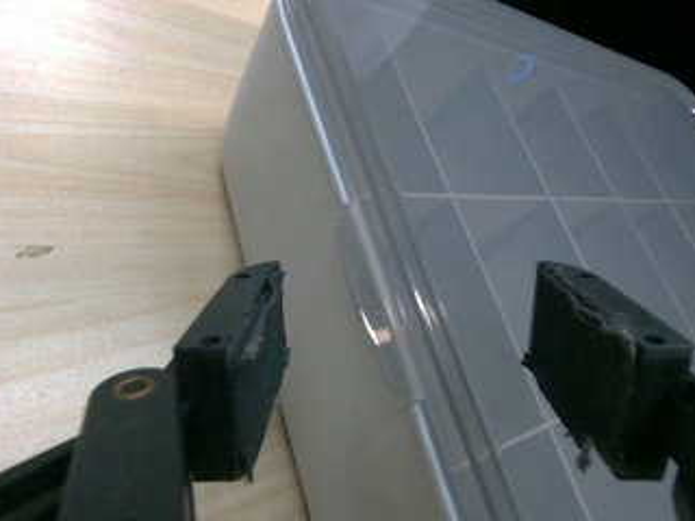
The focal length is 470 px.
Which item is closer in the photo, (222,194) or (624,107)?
(222,194)

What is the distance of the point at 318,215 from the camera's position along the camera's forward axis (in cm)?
12.5

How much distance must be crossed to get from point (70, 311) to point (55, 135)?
0.205ft

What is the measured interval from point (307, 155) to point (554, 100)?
15.1cm

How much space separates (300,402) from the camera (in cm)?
14.1

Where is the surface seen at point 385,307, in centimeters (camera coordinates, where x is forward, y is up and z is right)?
(9.6, -0.9, 0.8)

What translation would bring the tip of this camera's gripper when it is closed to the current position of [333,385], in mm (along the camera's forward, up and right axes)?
(11, -25, -19)

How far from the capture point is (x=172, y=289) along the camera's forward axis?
0.16m

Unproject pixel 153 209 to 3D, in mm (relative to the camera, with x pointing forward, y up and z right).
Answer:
(168, 18, -67)

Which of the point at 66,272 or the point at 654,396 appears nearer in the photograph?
the point at 654,396

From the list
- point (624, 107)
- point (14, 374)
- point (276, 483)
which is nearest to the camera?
point (14, 374)

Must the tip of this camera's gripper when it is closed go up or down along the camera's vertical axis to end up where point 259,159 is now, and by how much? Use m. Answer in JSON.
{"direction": "up", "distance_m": 0.040}

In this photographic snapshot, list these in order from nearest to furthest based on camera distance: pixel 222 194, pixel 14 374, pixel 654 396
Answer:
pixel 654 396
pixel 14 374
pixel 222 194

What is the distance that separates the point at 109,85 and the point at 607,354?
0.615 feet

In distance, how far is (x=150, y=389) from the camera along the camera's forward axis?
6.5 cm

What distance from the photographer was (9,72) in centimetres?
16.3

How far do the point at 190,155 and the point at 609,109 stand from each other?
0.692ft

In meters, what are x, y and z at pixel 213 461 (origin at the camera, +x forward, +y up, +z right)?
(0.070, -0.029, -0.019)

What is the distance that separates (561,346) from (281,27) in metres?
0.11

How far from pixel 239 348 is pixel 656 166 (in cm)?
26.8

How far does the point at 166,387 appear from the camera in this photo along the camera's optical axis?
0.07m

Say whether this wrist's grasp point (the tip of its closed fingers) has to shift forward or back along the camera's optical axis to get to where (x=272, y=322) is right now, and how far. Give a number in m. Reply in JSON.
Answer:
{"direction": "back", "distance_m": 0.025}

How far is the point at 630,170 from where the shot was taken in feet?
0.78

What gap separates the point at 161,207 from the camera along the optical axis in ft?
0.56

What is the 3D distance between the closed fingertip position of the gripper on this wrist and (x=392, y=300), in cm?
1.8

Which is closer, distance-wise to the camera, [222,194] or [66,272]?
[66,272]

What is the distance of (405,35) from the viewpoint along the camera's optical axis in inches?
6.87
